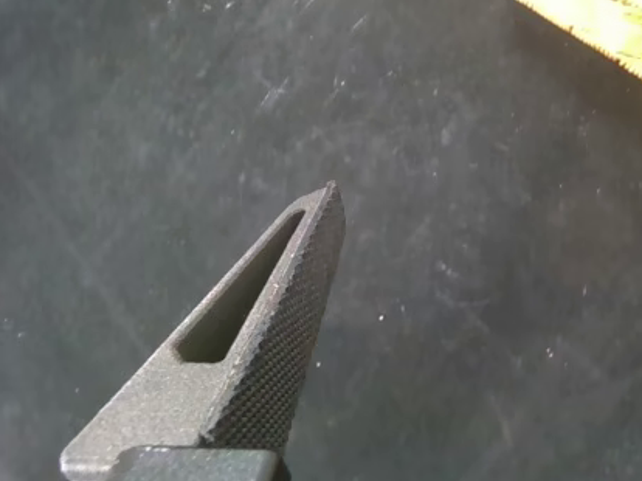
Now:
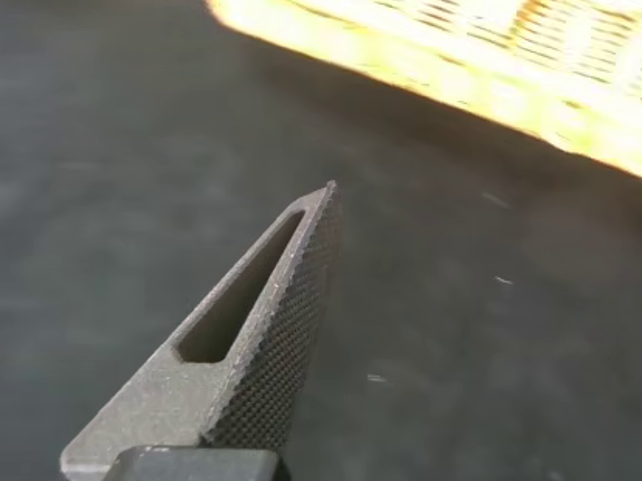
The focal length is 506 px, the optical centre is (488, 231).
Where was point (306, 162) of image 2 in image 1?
[537, 135]
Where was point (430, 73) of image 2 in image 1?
out of view
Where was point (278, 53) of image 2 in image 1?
[537, 23]
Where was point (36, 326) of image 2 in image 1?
[271, 218]
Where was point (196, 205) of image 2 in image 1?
[426, 150]
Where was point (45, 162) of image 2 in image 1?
[311, 79]
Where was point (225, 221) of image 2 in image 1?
[448, 171]
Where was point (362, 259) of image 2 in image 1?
[567, 245]
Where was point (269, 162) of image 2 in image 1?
[502, 126]
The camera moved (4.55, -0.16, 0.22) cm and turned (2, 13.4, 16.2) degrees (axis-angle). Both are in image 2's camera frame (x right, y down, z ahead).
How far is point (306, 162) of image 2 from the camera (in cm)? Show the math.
In image 1: (537, 135)
Lens distortion: small
Corrected for the turn = (537, 135) rotated by (-2, -13.4, -16.2) degrees = (393, 159)
Disparity in x = 393 - 306 = 87 px
Pixels from centre = 393 - 488 = -95 px
Depth = (focal length * move right - pixels from centre * move ahead) / disparity = (506 * 4.55 - (-95) * 0.22) / 87 = (2302.3 - (-20.9)) / 87 = 2323.2 / 87 = 26.7 cm
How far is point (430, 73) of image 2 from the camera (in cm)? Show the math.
In image 1: out of view, so can't triangulate
Depth by eye: about 23.2 cm
